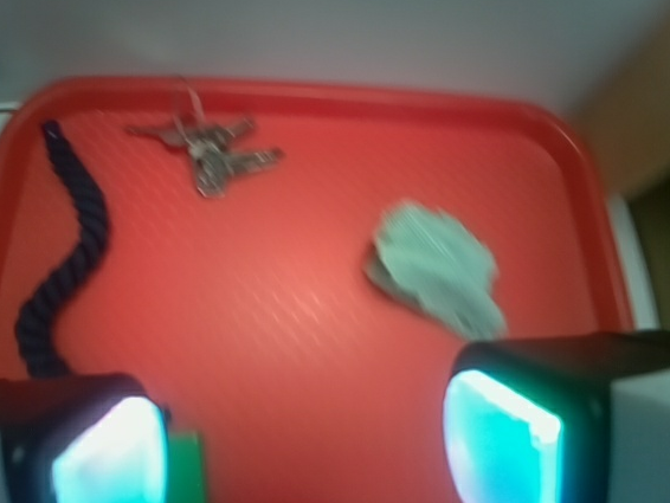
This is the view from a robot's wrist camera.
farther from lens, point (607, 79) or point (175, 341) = Point (607, 79).
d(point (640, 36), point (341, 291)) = 25 centimeters.
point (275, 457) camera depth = 20 centimeters.
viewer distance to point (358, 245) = 25 centimeters.
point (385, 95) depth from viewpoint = 28 centimeters.
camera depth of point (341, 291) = 24 centimeters.
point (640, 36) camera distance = 23 centimeters.
